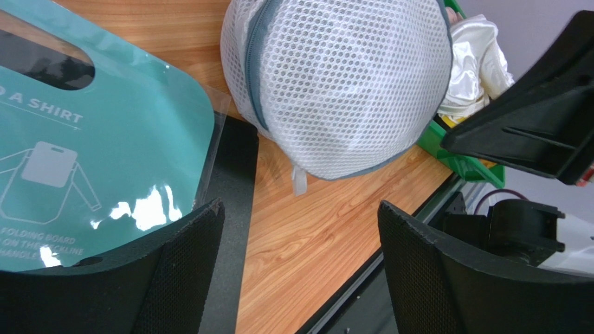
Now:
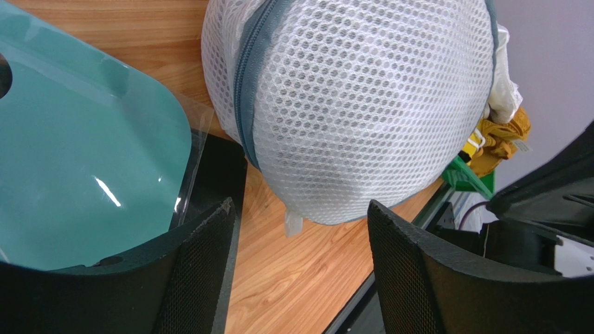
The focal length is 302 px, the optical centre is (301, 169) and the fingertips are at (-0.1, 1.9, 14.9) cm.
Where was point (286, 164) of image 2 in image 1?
[285, 121]
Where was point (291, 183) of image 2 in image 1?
[290, 136]
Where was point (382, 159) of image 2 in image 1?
[359, 115]
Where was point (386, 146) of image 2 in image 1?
[361, 105]
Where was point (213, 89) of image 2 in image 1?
[229, 78]
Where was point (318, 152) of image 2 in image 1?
[308, 110]
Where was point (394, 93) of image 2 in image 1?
[361, 62]
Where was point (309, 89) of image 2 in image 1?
[297, 63]
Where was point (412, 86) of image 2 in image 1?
[375, 57]
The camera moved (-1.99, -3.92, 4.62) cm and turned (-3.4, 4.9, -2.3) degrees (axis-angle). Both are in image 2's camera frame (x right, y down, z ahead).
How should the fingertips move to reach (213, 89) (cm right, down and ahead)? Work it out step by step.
Match in image 1: (229, 78)
Lens distortion: small
With the camera's turn undone = (229, 78) rotated by (3.4, -4.9, 2.3) degrees = (204, 52)
Shift in y = 52 − 89 = -37 px
Pixels from centre = 52 − 169 = -117 px
Depth = (focal length × move down − pixels from centre × move ahead) / shift = (302 × (-3.92) − (-117) × 4.62) / (-37) = (-1183.84 − (-540.54)) / (-37) = -643.3 / (-37) = 17.4 cm
Right of the camera = (x − centre x) × depth / focal length = (213 − 301) × 17.4 / 302 = -5.1 cm
Down from the camera = (y − centre y) × depth / focal length = (89 − 169) × 17.4 / 302 = -4.6 cm
From the fingertips = (right, down, depth) − fingertips = (-5.1, -4.6, 17.4) − (-0.1, 1.9, 14.9) = (-5.0, -6.5, 2.5) cm
Would the fingertips close on that exact spot? no
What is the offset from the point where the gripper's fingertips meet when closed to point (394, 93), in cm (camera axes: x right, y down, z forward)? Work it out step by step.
Match in image 1: (361, 62)
Lens distortion: small
With the camera's turn undone = (361, 62) rotated by (3.4, -4.9, 2.3) degrees = (340, 45)
Shift in x = 340 − 394 = -54 px
Pixels from centre = 340 − 301 = 39 px
Depth = (focal length × move right − pixels from centre × move ahead) / shift = (302 × (-1.99) − 39 × 4.62) / (-54) = (-600.98 − 180.18) / (-54) = -781.16 / (-54) = 14.5 cm
Right of the camera = (x − centre x) × depth / focal length = (394 − 301) × 14.5 / 302 = 4.5 cm
Down from the camera = (y − centre y) × depth / focal length = (93 − 169) × 14.5 / 302 = -3.6 cm
From the fingertips = (right, down, depth) − fingertips = (4.5, -3.6, 14.5) − (-0.1, 1.9, 14.9) = (4.6, -5.5, -0.4) cm
Would the fingertips close on that exact spot? no
